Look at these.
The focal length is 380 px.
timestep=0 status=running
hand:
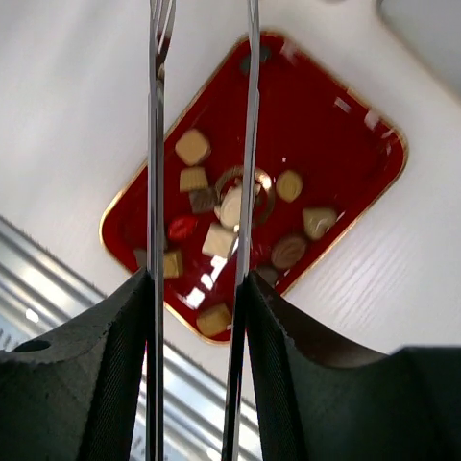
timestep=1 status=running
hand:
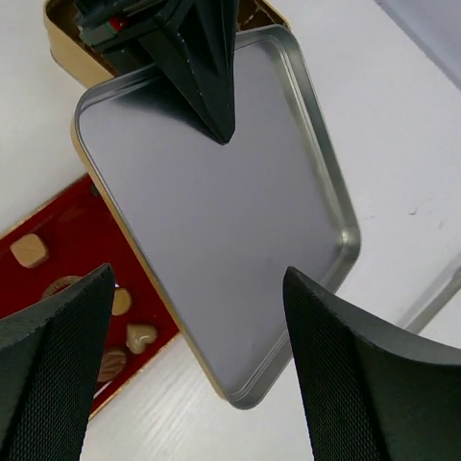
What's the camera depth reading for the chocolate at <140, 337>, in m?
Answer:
0.336
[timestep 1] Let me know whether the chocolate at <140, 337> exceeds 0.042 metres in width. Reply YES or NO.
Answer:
NO.
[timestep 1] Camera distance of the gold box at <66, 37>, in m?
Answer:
0.323
